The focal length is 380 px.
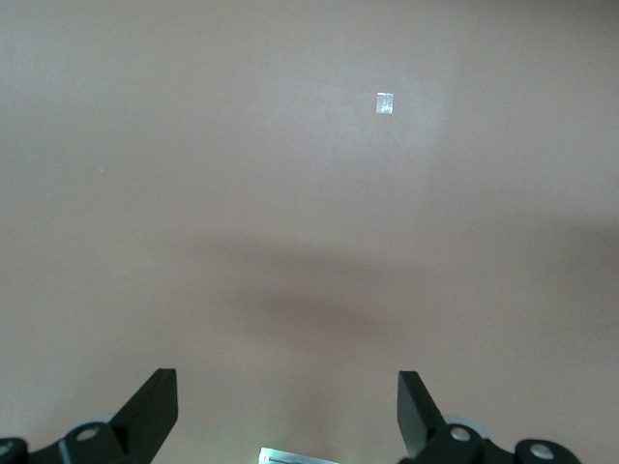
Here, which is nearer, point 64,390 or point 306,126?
point 306,126

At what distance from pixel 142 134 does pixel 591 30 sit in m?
0.678

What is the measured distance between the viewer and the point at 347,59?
55.2cm

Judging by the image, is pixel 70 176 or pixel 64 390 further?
pixel 64 390

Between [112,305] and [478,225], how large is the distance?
2.068 feet

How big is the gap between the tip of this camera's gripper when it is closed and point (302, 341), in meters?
0.492

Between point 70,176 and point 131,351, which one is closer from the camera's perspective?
point 70,176

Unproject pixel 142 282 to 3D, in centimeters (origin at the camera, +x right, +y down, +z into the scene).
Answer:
(-29.2, 8.0, 64.2)

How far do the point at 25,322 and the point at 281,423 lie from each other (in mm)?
499

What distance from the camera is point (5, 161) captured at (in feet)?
2.025

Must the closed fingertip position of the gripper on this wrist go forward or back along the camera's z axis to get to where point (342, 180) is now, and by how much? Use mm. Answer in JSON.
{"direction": "forward", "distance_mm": 423}

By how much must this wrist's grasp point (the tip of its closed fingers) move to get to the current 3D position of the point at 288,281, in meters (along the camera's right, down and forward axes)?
(-0.029, 0.014, 0.460)

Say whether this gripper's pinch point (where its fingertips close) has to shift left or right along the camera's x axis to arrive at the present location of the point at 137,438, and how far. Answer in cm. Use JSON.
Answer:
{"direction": "left", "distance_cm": 4.6}

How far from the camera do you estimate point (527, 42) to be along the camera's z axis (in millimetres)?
531

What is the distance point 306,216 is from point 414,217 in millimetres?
171

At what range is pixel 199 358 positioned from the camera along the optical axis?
0.662m

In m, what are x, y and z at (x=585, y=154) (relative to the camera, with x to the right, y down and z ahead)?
(0.408, -0.123, 0.555)

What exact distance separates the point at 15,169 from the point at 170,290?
324mm

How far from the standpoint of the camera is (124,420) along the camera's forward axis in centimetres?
11.7

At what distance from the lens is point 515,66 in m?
0.539

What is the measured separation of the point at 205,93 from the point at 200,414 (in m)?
0.560

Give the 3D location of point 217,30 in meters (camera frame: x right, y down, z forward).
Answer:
(-0.142, -0.307, 0.556)

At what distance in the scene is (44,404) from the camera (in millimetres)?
705

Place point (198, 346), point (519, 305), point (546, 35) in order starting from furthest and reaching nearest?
1. point (198, 346)
2. point (519, 305)
3. point (546, 35)

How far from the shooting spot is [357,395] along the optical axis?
0.655 m

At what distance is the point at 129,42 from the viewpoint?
0.567m

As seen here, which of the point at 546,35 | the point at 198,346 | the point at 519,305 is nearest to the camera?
the point at 546,35
